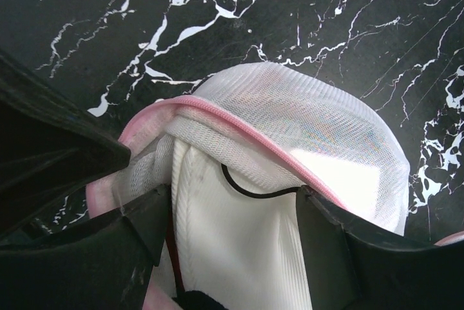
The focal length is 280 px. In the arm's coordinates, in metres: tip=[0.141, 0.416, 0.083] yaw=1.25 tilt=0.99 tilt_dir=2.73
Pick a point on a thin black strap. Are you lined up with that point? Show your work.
Thin black strap: pixel (260, 196)
Spot straight below the gripper: (231, 190)
Gap right in the image ≈ 0.015 m
Gap up in the image ≈ -0.003 m
Image right, in the arm's axes = (cos(yaw), sin(yaw)) = (cos(1.25), sin(1.25)) = (0.315, 0.949)
Image up, in the arm's axes = (-sin(yaw), cos(yaw)) = (-0.949, 0.315)
Move = gap right × image right + gap up × image up = 0.015 × (0.315, 0.949) + (-0.003) × (-0.949, 0.315) = (0.008, 0.013) m
New position = tip + move = (0.141, 0.416) + (0.008, 0.013) = (0.149, 0.429) m
Length of the move = √(0.008² + 0.013²) = 0.015 m
Lined up (within 0.02 m)? 0.015 < 0.02, so yes
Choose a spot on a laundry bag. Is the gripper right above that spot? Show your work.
Laundry bag: pixel (269, 132)
Spot straight below the gripper: (231, 190)
Gap right in the image ≈ 0.017 m
Gap up in the image ≈ 0.028 m
Image right, in the arm's axes = (cos(yaw), sin(yaw)) = (cos(1.25), sin(1.25)) = (0.315, 0.949)
Image up, in the arm's axes = (-sin(yaw), cos(yaw)) = (-0.949, 0.315)
Move = gap right × image right + gap up × image up = 0.017 × (0.315, 0.949) + 0.028 × (-0.949, 0.315) = (-0.021, 0.025) m
New position = tip + move = (0.141, 0.416) + (-0.021, 0.025) = (0.120, 0.441) m
Length of the move = √((-0.021)² + 0.025²) = 0.033 m
Lined up (within 0.02 m)? 0.033 ≥ 0.02, so no
